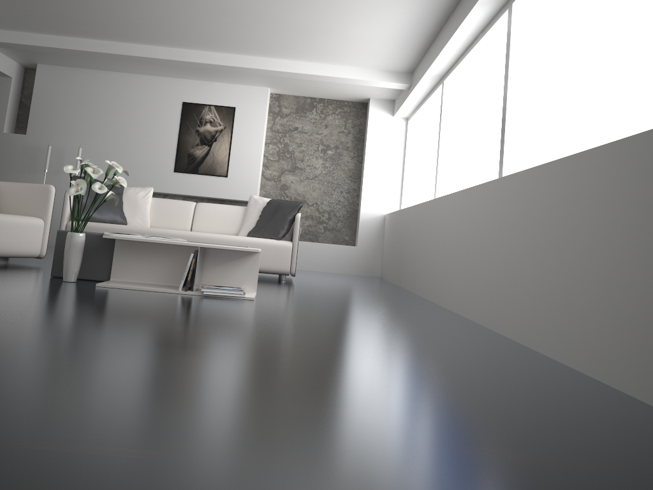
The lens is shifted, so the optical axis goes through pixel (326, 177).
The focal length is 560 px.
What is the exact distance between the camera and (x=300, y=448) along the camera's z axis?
1.09 m

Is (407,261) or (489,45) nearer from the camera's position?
(489,45)

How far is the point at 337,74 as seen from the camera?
21.9 feet

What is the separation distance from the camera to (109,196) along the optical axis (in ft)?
11.9

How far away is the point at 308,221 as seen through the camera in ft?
26.5

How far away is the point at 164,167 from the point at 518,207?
5.85m

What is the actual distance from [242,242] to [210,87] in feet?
10.9

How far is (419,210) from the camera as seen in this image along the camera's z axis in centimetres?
550

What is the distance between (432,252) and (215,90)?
4.41 meters

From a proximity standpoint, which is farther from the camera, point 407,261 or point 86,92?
point 86,92

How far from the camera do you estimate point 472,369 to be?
2013mm

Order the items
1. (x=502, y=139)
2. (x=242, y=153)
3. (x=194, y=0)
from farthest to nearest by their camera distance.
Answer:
(x=242, y=153) → (x=194, y=0) → (x=502, y=139)

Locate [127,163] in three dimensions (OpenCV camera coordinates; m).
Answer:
(-2.75, -0.19, 7.78)

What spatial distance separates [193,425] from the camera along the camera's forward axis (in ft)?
3.80

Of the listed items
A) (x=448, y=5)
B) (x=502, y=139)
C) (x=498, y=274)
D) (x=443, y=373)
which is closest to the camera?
(x=443, y=373)

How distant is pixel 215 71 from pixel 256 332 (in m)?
5.62

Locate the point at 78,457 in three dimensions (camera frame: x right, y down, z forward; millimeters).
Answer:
(-419, 472, 949)

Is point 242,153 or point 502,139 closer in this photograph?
point 502,139

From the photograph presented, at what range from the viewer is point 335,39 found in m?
5.86

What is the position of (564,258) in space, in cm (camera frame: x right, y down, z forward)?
(101, 34, 238)

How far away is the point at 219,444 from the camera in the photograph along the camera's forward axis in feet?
3.50

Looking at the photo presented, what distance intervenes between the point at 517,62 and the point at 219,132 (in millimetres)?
4858

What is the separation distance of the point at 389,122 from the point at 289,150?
151 centimetres
